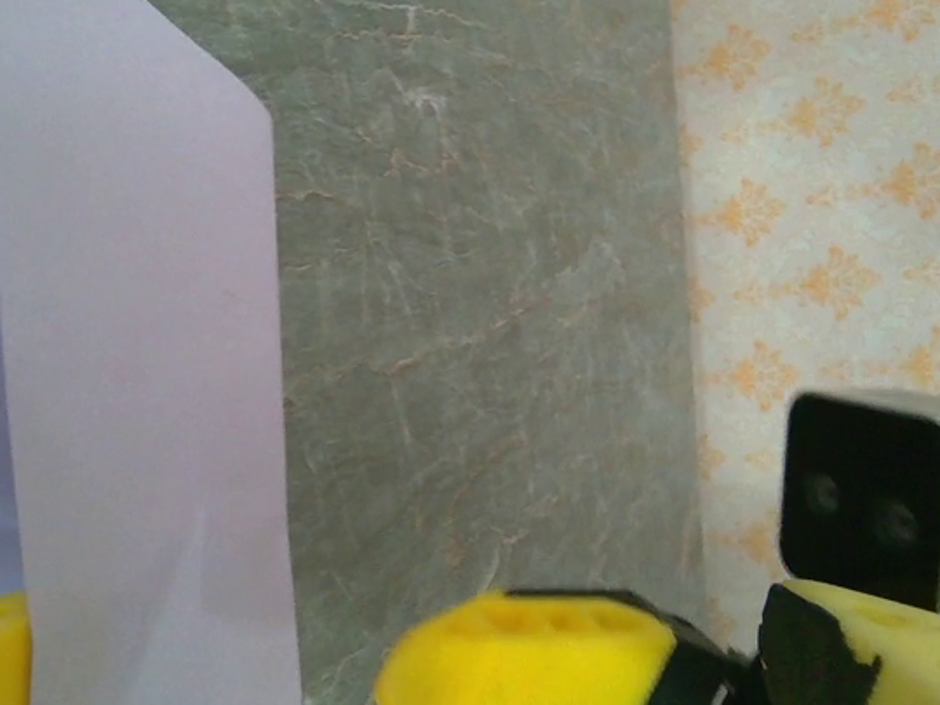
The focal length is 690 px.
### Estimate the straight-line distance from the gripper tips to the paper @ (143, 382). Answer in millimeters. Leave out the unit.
70

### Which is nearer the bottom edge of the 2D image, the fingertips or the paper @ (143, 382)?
the fingertips

